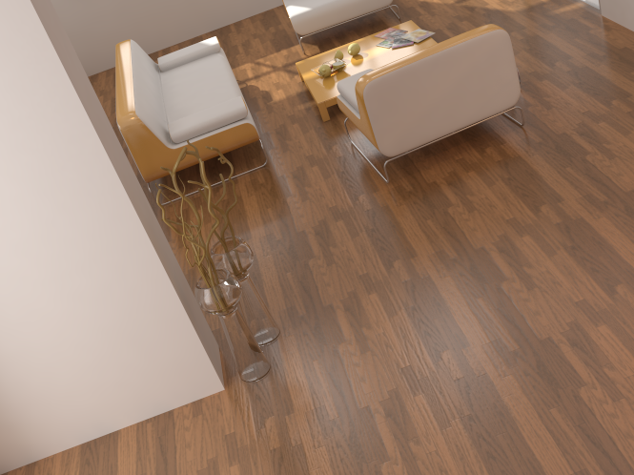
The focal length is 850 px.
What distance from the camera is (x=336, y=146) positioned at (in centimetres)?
567

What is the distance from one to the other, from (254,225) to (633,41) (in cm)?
281

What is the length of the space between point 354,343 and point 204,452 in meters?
0.82

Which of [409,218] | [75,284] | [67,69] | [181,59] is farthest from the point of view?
[181,59]

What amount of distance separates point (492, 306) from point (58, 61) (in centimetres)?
206

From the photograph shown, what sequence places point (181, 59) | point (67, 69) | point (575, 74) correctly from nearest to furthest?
point (67, 69) < point (575, 74) < point (181, 59)

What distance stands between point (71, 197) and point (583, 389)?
2090mm

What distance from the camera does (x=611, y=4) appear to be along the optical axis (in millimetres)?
5909

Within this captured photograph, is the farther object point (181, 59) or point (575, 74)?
point (181, 59)

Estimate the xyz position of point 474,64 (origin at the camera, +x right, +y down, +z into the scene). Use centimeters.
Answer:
(88, -97, 476)

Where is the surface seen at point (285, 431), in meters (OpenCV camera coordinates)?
(-0.13, 0.80, 3.48)

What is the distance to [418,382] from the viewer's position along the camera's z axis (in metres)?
3.48

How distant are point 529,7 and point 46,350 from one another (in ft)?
15.8

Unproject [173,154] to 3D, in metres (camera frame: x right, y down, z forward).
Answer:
(-0.94, -0.54, 5.57)

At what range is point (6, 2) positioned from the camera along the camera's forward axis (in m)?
2.93

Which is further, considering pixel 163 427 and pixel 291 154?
pixel 291 154

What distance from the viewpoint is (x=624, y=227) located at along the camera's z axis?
393 centimetres

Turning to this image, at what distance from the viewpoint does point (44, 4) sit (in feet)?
10.3

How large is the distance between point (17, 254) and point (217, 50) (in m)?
4.03

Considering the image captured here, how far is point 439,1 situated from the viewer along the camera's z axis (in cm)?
753

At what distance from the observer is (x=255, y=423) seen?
359 centimetres

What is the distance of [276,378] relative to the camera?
12.5 ft

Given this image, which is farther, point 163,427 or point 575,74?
point 575,74
